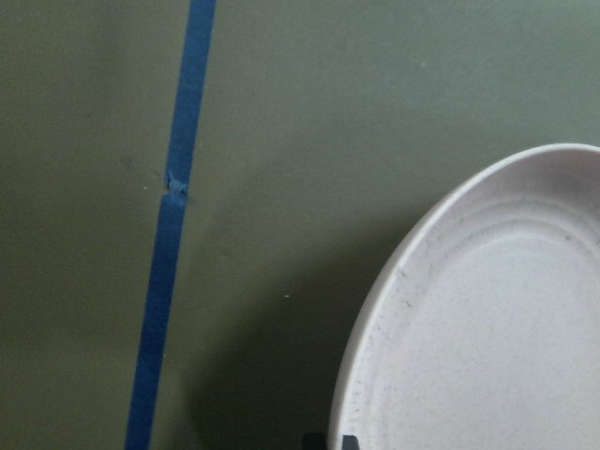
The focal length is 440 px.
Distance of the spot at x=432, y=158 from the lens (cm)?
The camera is 20.5 cm from the spot at x=432, y=158.
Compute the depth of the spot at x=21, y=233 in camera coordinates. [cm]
It's roughly 16.6 cm from the lens.
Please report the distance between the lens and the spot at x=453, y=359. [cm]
18.6 cm.
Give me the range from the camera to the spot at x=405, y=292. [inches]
Its depth is about 6.8 in.
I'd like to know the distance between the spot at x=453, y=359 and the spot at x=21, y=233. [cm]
About 18.1 cm apart.
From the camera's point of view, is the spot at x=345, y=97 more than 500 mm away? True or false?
False
